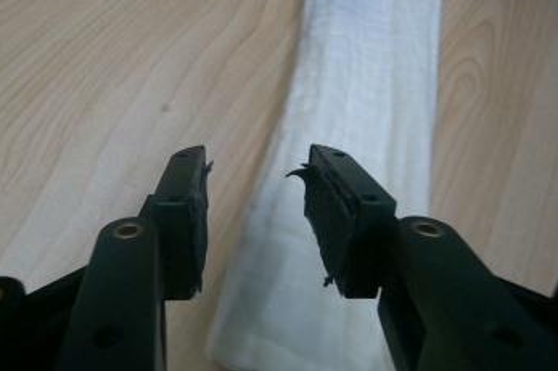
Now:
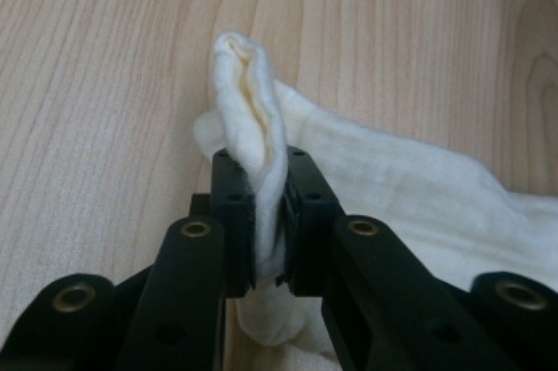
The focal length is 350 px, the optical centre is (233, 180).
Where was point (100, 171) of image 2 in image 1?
[161, 18]
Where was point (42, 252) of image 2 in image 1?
[111, 41]
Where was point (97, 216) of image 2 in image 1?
[148, 36]
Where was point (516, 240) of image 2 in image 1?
[397, 135]
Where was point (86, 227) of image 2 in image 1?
[140, 38]
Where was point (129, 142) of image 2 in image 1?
[183, 11]
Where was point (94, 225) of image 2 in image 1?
[145, 39]
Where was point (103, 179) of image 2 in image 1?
[160, 21]
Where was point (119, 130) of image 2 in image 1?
[180, 4]
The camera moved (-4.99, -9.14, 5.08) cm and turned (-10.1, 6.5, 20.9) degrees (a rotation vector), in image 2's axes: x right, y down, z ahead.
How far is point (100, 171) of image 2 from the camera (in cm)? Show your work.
Same point in image 1: (161, 18)
Lens distortion: small
With the camera's turn undone = (161, 18) rotated by (10.1, -6.5, -20.9) degrees = (36, -21)
Shift in y = -21 − 171 = -192 px
Pixels from centre = -21 − 180 = -201 px
Depth = (focal length × move down − pixels from centre × move ahead) / shift = (350 × (-9.14) − (-201) × 5.08) / (-192) = (-3199 − (-1021.08)) / (-192) = -2177.92 / (-192) = 11.3 cm
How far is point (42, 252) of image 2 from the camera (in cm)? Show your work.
Same point in image 1: (111, 41)
Lens distortion: small
With the camera's turn undone = (111, 41) rotated by (10.1, -6.5, -20.9) degrees = (-8, 24)
Shift in y = 24 − 252 = -228 px
Pixels from centre = 24 − 180 = -156 px
Depth = (focal length × move down − pixels from centre × move ahead) / shift = (350 × (-9.14) − (-156) × 5.08) / (-228) = (-3199 − (-792.48)) / (-228) = -2406.52 / (-228) = 10.6 cm
